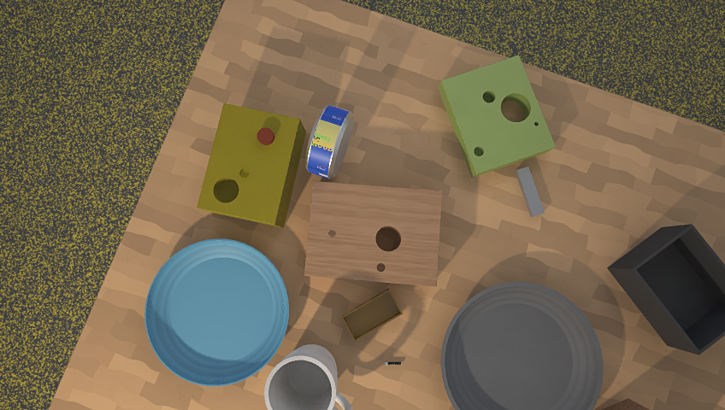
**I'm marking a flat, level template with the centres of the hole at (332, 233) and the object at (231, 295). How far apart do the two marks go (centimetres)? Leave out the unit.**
17

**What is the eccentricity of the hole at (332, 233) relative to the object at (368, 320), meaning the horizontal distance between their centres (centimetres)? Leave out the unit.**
11

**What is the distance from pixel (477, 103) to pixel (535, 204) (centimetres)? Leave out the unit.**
15

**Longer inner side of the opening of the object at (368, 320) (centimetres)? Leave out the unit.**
6

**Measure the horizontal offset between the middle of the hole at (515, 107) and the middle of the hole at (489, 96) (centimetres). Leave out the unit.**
4

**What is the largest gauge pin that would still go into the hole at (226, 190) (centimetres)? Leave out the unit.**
3

